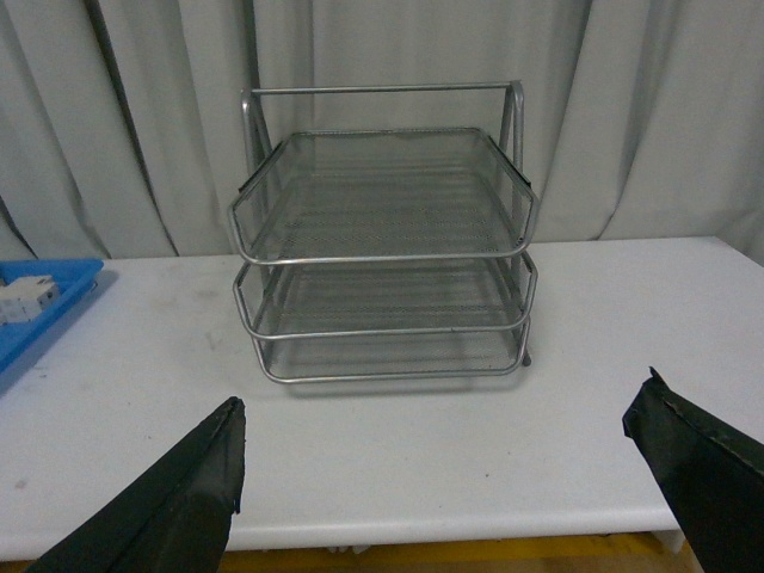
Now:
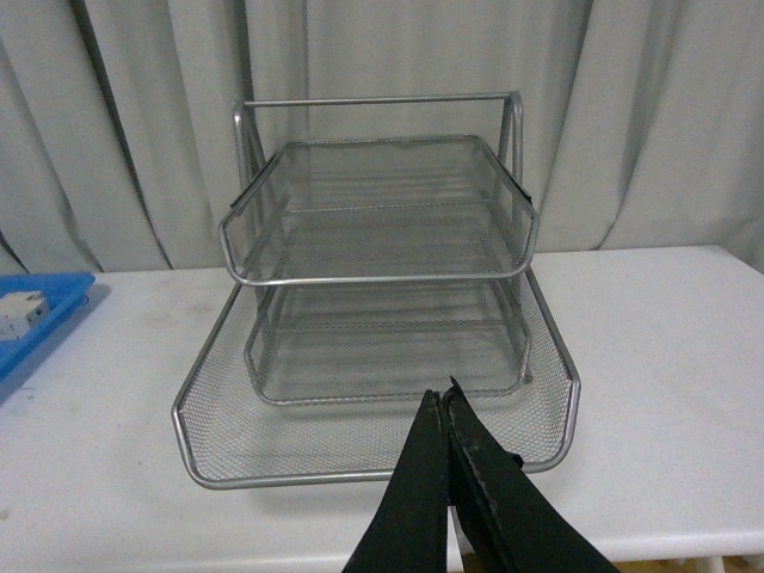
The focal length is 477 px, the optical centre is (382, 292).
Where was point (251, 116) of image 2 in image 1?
[258, 103]
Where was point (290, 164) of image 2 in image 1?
[295, 153]
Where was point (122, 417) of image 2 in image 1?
[132, 395]
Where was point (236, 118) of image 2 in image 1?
[244, 105]
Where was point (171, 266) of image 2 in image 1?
[177, 253]
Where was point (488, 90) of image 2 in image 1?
[490, 79]
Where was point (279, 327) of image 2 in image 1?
[284, 311]
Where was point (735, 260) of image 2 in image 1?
[733, 251]
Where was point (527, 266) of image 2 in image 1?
[526, 248]
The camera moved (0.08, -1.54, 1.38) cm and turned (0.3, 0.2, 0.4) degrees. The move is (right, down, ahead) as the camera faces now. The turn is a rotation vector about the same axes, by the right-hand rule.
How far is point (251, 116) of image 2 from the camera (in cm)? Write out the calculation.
Match in image 1: (258, 103)
Lens distortion: small
With the camera's turn undone = (258, 103) rotated by (-0.3, -0.2, -0.4) degrees = (255, 107)
Shift in y = 107 - 116 = -9 px, too small to triangulate
Depth ~ 60.7 cm
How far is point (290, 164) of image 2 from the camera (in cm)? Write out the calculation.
Match in image 1: (295, 153)
Lens distortion: small
With the camera's turn undone = (295, 153) rotated by (-0.3, -0.2, -0.4) degrees = (292, 156)
Shift in y = 156 - 164 = -8 px, too small to triangulate
Depth ~ 66.7 cm
